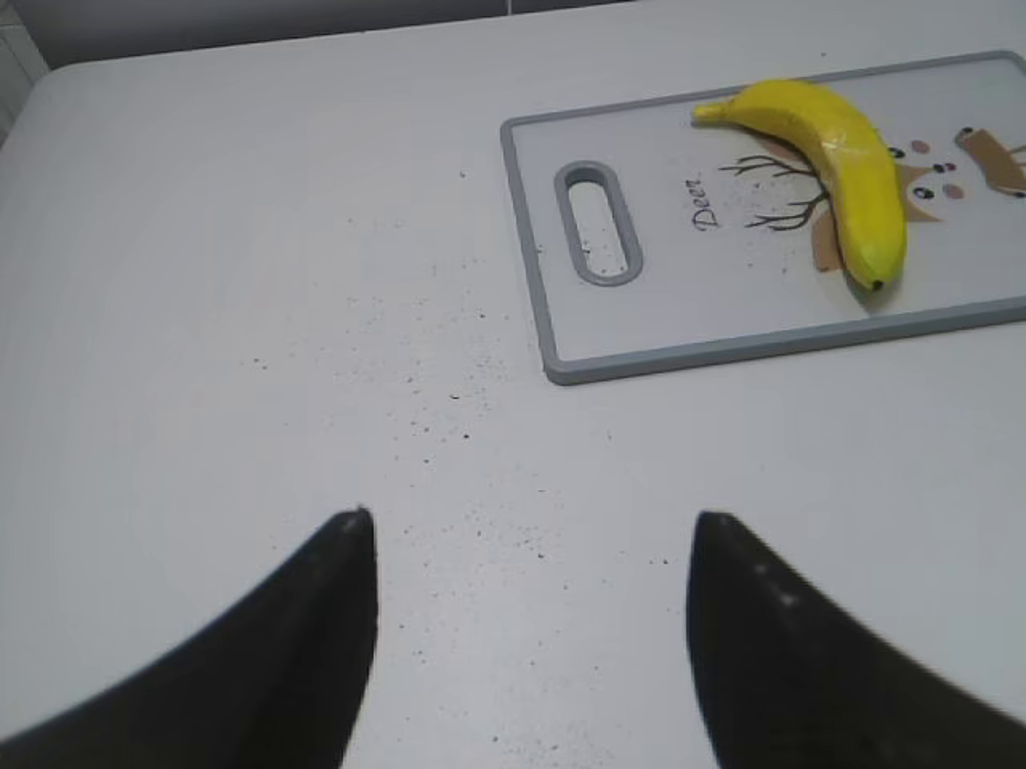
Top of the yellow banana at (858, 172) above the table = 4.0 cm
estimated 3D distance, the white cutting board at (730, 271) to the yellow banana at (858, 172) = 8.8 cm
